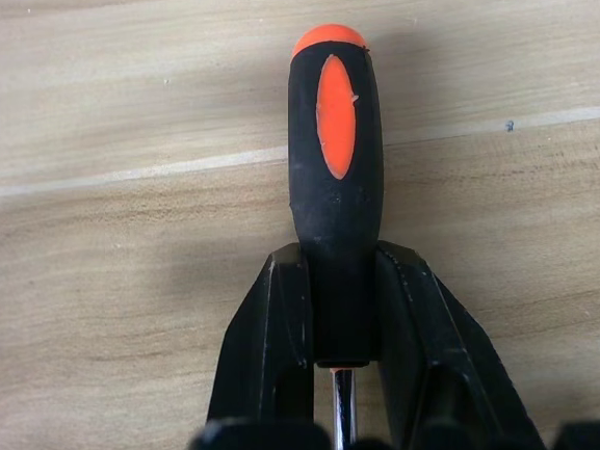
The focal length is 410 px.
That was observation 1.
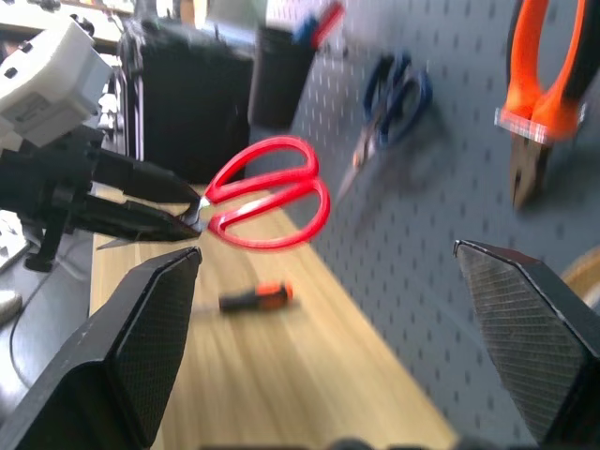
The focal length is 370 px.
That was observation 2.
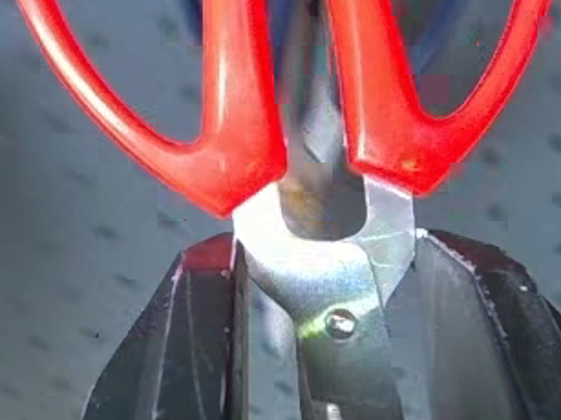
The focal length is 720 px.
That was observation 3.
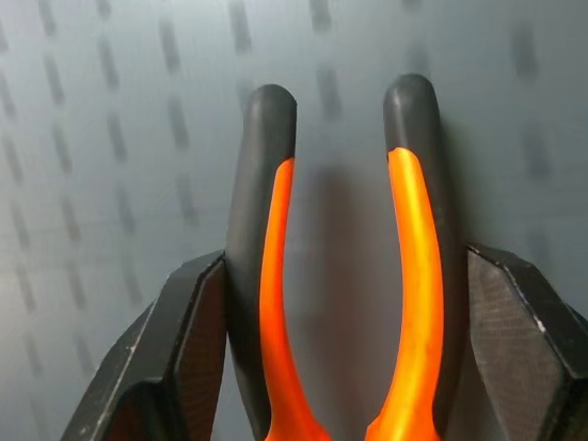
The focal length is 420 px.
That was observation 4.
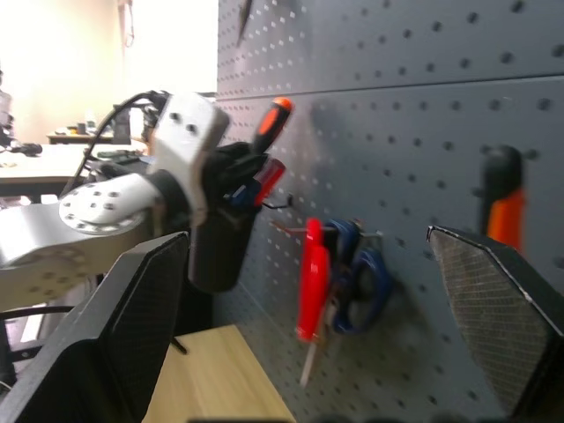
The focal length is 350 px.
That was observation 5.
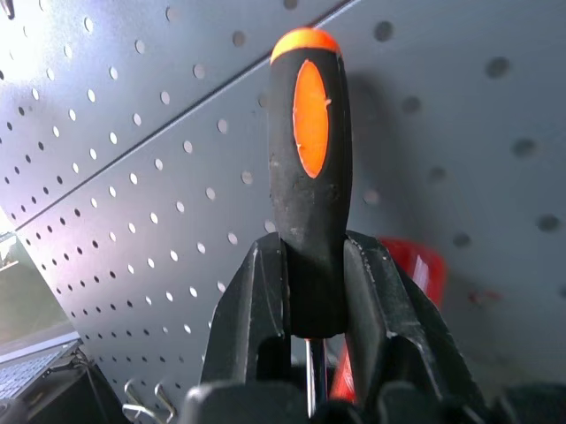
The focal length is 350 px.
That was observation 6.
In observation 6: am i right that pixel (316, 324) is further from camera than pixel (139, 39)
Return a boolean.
False
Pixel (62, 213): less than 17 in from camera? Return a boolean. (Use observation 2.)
True
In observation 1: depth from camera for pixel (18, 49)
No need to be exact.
5 in.
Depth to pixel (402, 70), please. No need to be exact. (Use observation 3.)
4 in.
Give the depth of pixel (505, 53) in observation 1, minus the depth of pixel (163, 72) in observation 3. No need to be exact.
-4 in.
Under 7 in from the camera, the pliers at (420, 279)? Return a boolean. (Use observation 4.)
True
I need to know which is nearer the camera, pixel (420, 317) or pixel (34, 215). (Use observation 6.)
Pixel (420, 317).
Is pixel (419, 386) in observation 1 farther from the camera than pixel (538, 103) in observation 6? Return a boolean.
False
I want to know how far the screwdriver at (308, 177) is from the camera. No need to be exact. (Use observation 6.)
3 in.
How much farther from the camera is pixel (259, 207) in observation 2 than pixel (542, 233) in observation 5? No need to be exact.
3 in.
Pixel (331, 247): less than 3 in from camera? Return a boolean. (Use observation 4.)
False
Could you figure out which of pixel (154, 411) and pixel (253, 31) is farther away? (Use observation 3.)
Pixel (253, 31).
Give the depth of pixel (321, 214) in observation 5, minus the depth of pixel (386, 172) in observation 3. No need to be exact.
9 in.
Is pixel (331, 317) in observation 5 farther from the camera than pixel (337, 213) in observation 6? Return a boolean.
True
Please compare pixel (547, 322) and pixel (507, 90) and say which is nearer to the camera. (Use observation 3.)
Pixel (547, 322).
